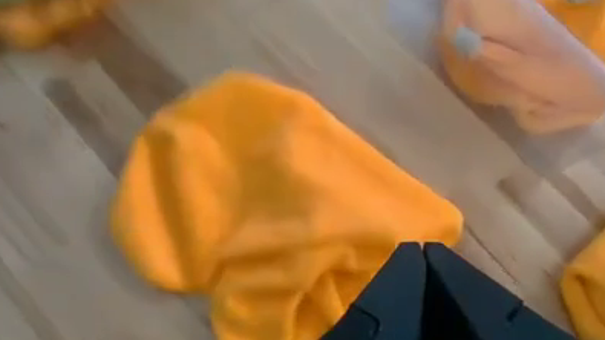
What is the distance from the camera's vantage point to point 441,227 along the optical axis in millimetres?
348

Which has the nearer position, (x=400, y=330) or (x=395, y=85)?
(x=400, y=330)

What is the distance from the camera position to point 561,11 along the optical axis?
0.371 m

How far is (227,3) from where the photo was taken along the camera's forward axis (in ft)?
1.483

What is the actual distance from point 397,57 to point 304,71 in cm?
8.6

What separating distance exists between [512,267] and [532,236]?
0.033 meters

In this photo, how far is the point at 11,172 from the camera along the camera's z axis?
388 mm

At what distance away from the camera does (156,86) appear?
1.376ft

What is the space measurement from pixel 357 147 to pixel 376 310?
0.313 m

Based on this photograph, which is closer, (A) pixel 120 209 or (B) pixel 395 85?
(A) pixel 120 209

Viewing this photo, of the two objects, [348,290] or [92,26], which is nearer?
[348,290]

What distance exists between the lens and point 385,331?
6.5 centimetres

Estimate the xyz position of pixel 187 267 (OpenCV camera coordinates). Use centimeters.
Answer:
(-7.8, 6.8, 36.0)

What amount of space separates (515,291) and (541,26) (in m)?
0.205

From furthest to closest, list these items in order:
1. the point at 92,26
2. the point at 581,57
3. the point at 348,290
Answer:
the point at 92,26 > the point at 348,290 > the point at 581,57

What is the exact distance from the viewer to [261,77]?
0.427m

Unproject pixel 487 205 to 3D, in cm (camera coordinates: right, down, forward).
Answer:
(15.5, 3.0, 39.6)

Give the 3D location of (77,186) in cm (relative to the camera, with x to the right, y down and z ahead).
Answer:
(-16.0, 1.2, 38.7)

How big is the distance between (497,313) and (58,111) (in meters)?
0.404

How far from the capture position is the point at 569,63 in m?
0.292

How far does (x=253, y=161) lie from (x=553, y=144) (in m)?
0.263

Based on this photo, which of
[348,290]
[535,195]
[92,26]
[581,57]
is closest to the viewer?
[581,57]

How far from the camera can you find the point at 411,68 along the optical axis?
1.440 ft
